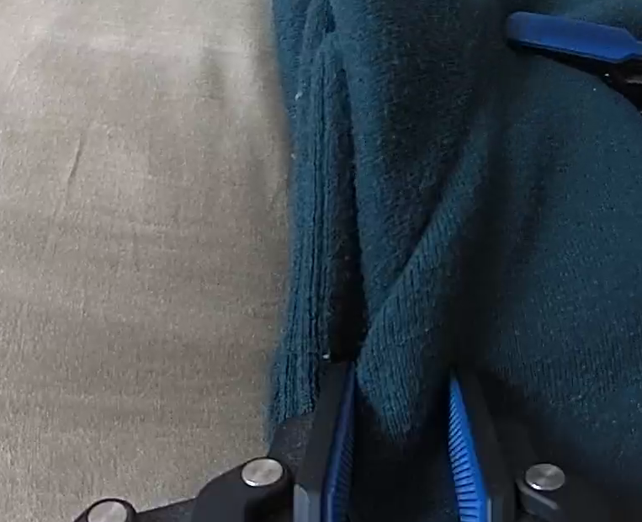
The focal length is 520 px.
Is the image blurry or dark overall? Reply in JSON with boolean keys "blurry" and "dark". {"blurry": false, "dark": false}
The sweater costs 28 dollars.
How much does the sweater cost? The sweater costs 28 dollars.
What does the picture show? A black gripper with blue ridged pads is positioned around a fold of dark teal knitted fabric lying on a beige cloth surface.
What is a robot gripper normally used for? Grasping and moving objects
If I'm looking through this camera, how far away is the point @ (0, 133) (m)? approx. 0.115m
